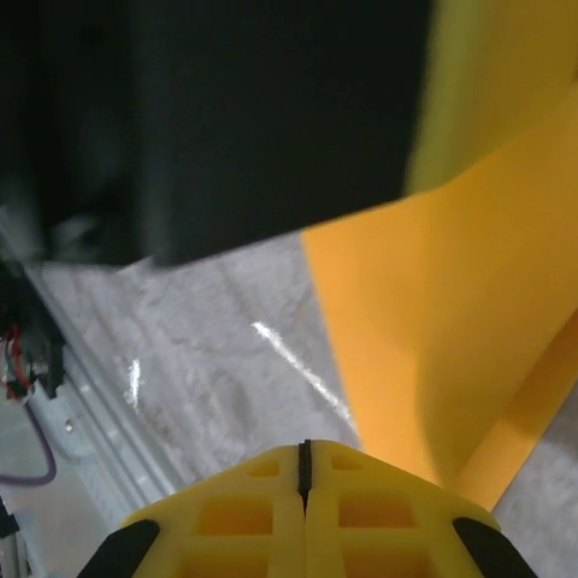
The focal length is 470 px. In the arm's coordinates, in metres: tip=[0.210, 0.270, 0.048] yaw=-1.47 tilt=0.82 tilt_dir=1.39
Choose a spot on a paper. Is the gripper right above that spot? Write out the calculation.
Paper: pixel (481, 288)
Going straight down, the gripper lands at: (412, 402)
Error right in the image: about 0.016 m
Error up in the image: about 0.033 m
Image right, in the arm's axes = (cos(yaw), sin(yaw)) = (cos(-1.47), sin(-1.47)) = (0.101, -0.995)
Image up, in the arm's axes = (-sin(yaw), cos(yaw)) = (0.995, 0.101)
Move = error right * image right + error up * image up = 0.016 * (0.101, -0.995) + 0.033 * (0.995, 0.101) = (0.034, -0.013) m
Target = tip + move = (0.210, 0.270) + (0.034, -0.013) = (0.244, 0.257) m
Length of the move = sqrt(0.034^2 + (-0.013)^2) = 0.036 m
Lined up (within 0.02 m)? 0.036 >= 0.02, so no
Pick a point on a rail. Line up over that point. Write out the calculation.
Rail: pixel (95, 411)
Going straight down, the gripper lands at: (412, 402)
Error right in the image: about -0.247 m
Error up in the image: about -0.095 m
Image right, in the arm's axes = (cos(yaw), sin(yaw)) = (cos(-1.47), sin(-1.47)) = (0.101, -0.995)
Image up, in the arm's axes = (-sin(yaw), cos(yaw)) = (0.995, 0.101)
Move = error right * image right + error up * image up = -0.247 * (0.101, -0.995) + (-0.095) * (0.995, 0.101) = (-0.119, 0.236) m
Target = tip + move = (0.210, 0.270) + (-0.119, 0.236) = (0.091, 0.506) m
Length of the move = sqrt((-0.119)^2 + 0.236^2) = 0.264 m
Lined up before moving (within 0.02 m)? 0.264 >= 0.02, so no
